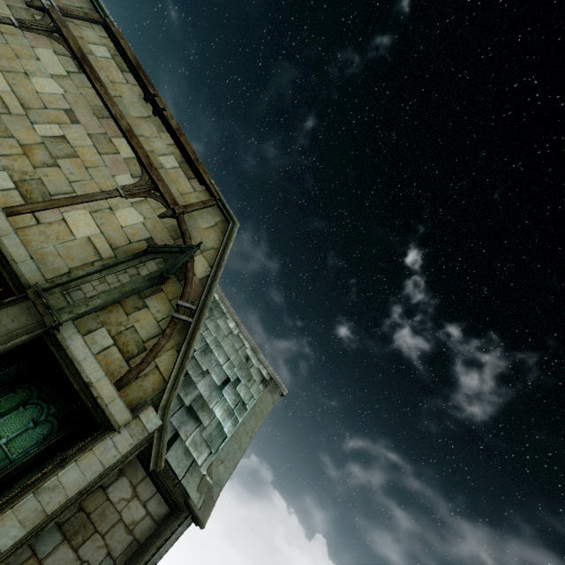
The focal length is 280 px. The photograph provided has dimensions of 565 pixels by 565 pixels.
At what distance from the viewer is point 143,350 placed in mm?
7277

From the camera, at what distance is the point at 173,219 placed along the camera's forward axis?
9.15 metres

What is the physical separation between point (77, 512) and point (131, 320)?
4.05 m

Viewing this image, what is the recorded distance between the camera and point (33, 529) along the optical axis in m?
5.00

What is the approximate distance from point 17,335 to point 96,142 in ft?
19.7

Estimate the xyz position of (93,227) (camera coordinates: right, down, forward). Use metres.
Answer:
(-5.11, -1.49, 7.62)

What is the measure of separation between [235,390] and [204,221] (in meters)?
5.96

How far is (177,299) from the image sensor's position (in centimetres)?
828

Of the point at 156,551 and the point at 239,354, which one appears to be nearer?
the point at 156,551

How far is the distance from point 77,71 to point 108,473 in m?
11.5

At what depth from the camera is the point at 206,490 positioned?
720 centimetres

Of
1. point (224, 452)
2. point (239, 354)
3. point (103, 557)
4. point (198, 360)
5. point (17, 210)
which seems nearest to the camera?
point (103, 557)

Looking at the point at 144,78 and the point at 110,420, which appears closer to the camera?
the point at 110,420

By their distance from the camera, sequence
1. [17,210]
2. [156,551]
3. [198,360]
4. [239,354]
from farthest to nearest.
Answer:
[239,354] > [198,360] > [17,210] > [156,551]

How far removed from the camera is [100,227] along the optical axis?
7723 millimetres

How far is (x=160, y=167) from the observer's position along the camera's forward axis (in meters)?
9.55

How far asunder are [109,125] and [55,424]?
15340mm

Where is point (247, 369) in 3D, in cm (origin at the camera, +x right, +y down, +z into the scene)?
(-132, 329, 1070)

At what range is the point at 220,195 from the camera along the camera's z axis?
1041 centimetres

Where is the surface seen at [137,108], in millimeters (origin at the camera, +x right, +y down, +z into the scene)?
(-5068, -6085, 9859)

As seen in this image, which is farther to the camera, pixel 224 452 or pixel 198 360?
pixel 198 360

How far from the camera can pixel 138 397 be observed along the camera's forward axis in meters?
6.85

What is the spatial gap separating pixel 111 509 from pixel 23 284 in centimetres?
520
